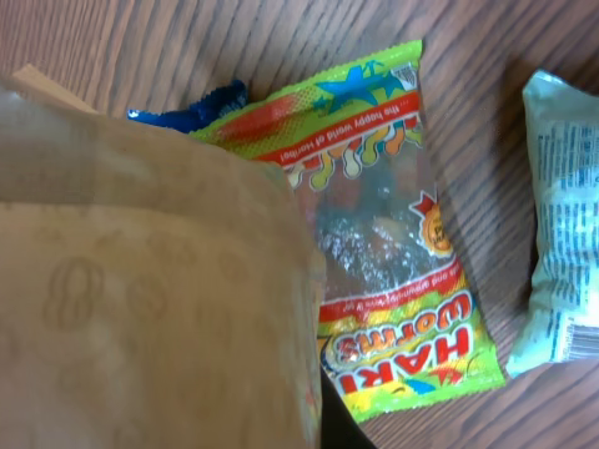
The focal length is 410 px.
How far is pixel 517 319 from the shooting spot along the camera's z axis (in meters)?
0.215

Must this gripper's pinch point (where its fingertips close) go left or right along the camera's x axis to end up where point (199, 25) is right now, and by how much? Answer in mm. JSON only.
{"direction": "left", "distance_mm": 40}

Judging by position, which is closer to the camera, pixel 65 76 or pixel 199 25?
pixel 199 25

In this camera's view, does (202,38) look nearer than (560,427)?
Yes

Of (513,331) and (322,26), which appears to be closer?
(322,26)

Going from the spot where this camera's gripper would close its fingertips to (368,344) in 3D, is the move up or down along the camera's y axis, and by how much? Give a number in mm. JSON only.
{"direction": "down", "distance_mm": 20}

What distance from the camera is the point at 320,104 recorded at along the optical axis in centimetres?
17.7

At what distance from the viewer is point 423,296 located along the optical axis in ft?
0.606

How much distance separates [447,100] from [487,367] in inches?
5.25

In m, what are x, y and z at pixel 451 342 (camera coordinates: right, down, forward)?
(0.071, 0.056, 0.198)

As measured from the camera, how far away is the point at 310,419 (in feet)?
0.203

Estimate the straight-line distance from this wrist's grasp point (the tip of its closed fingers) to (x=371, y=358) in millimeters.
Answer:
107

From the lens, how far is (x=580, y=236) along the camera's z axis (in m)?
0.164

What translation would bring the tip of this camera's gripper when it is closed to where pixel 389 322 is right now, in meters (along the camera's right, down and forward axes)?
(0.049, 0.009, 0.091)

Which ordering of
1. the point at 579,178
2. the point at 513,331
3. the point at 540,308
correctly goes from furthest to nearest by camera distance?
the point at 513,331 → the point at 540,308 → the point at 579,178

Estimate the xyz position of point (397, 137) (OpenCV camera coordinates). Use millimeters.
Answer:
(41, -37, 176)

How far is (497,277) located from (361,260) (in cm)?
7.7

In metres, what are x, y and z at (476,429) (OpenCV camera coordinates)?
(0.103, 0.121, 0.248)

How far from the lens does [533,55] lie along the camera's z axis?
0.170 meters

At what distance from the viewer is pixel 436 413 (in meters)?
0.250

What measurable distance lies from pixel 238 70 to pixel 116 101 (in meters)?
0.077

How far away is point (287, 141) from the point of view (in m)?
0.177

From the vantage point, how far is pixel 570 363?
0.713 feet

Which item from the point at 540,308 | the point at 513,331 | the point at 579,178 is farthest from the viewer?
the point at 513,331

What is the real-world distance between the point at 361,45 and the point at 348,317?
12.1cm

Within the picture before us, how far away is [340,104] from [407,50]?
3.6 centimetres
